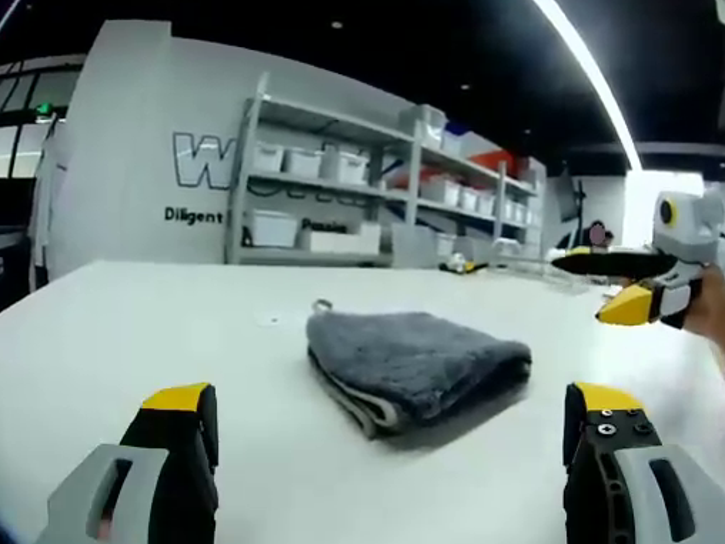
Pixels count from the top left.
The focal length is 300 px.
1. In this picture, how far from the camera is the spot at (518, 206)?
About 13 feet from the camera.
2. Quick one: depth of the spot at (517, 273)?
Roughly 4 feet from the viewpoint.
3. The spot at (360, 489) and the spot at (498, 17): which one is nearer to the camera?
That would be the spot at (360, 489).
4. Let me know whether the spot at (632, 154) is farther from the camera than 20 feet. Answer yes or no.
No
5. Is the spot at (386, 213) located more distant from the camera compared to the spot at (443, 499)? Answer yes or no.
Yes
